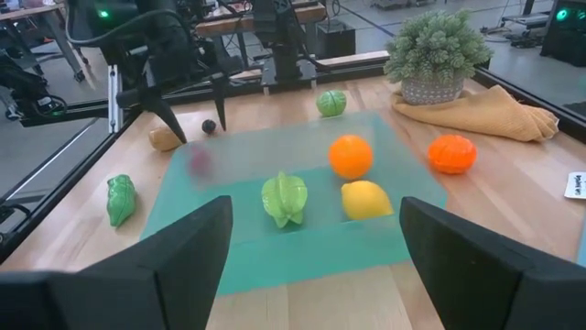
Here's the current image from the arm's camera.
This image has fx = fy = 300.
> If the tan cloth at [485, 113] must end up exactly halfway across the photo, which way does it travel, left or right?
Left
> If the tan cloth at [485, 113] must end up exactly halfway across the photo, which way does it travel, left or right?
Left
